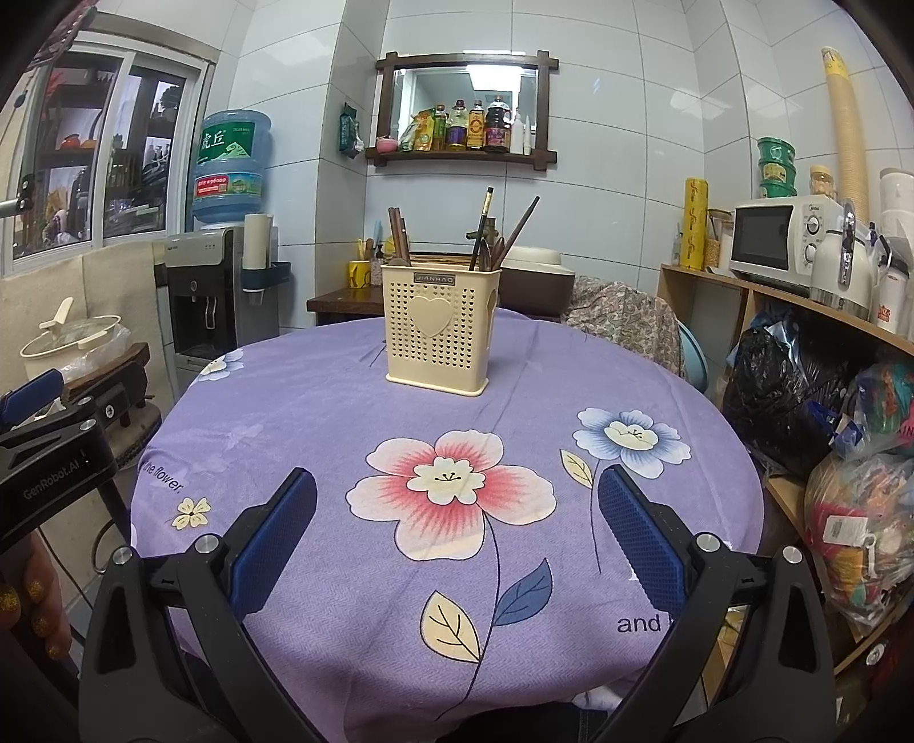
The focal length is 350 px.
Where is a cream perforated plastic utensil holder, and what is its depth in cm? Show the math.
Pixel: (439, 310)
Endpoints: (385, 322), (490, 334)
Size in pixels = sqrt((490 - 385)**2 + (334 - 322)**2) = 106 px
Actual size ~ 13.5 cm
Depth = focal length * actual size / size in pixels = 350 * 13.5 / 106 = 44.6 cm
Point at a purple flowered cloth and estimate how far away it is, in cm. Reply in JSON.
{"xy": [458, 576], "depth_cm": 19.3}
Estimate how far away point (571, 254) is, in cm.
132.8
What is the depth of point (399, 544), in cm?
21.6
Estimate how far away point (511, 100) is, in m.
1.14
